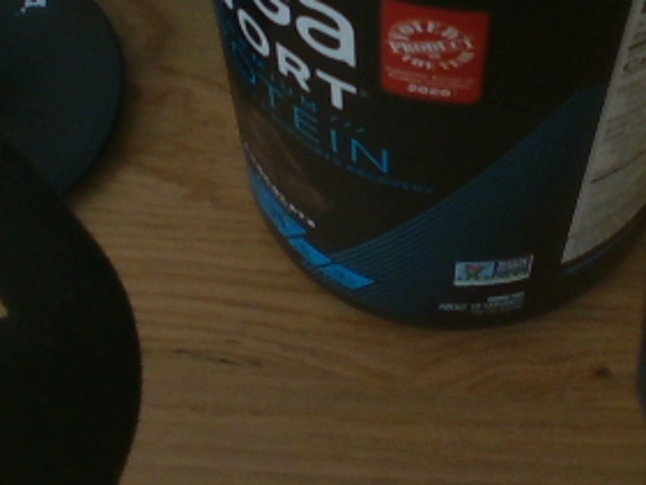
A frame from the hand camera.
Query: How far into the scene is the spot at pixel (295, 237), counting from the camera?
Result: I'd say 38.2cm.
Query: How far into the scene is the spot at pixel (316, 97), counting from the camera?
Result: I'd say 29.4cm.
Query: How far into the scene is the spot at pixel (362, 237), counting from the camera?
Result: I'd say 34.9cm.
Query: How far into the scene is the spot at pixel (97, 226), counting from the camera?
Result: I'd say 42.6cm.
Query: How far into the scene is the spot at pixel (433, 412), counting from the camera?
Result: I'd say 39.9cm.
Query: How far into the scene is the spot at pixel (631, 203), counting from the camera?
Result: I'd say 34.6cm.
